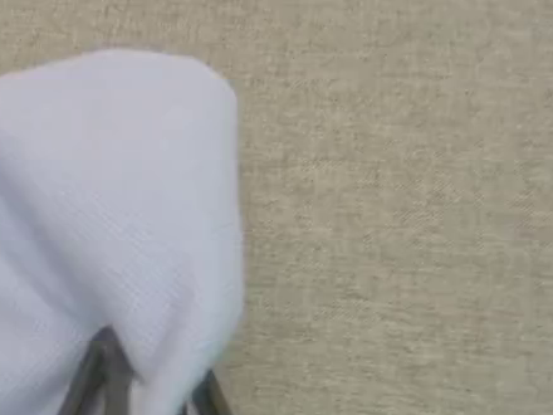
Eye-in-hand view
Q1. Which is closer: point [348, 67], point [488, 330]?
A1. Point [488, 330]

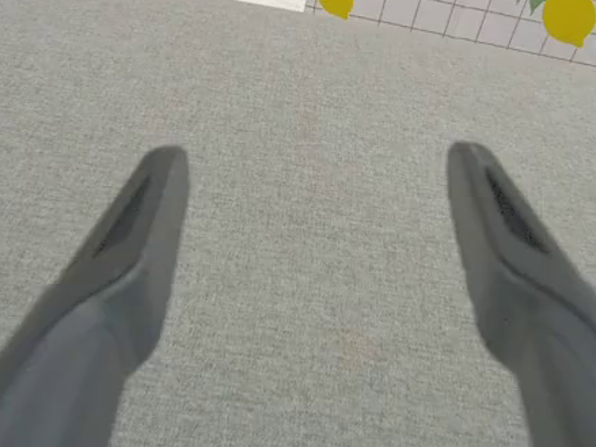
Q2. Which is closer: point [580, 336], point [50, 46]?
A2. Point [580, 336]

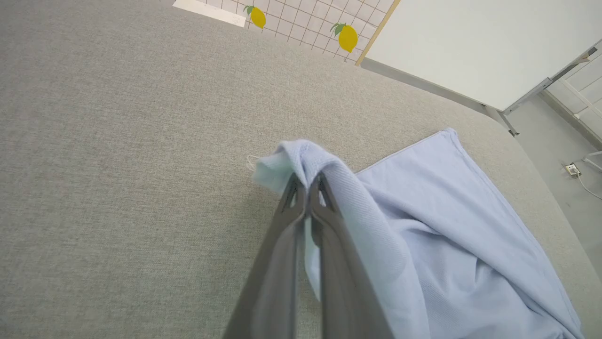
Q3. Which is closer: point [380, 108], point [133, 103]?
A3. Point [133, 103]

